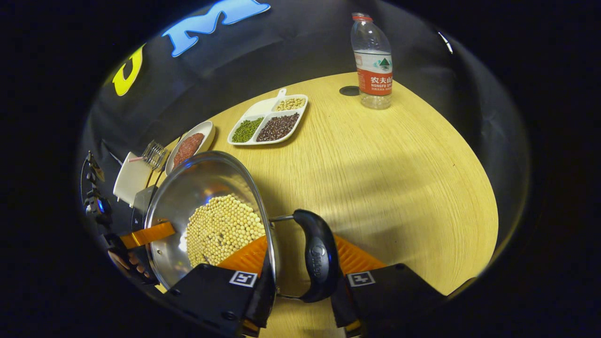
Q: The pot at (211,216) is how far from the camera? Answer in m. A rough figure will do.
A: 0.20 meters
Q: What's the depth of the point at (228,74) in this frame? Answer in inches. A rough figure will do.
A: 13 inches
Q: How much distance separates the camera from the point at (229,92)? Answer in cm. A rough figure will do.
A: 40 centimeters
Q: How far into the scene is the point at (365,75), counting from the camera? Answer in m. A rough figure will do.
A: 0.18 meters
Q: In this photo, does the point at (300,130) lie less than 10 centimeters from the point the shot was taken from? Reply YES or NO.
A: NO
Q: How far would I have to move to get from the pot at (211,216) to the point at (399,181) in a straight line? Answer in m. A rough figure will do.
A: 0.27 meters
